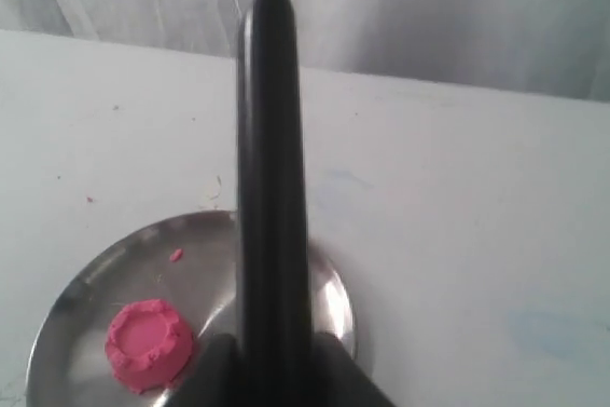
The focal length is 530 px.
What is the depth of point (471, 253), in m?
0.448
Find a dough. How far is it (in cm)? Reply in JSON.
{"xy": [147, 346], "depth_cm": 40.7}
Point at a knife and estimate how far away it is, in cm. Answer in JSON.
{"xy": [271, 159], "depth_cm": 10.9}
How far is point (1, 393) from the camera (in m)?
0.428
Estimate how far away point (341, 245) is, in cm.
47.1
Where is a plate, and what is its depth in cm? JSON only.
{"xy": [82, 310], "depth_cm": 45.4}
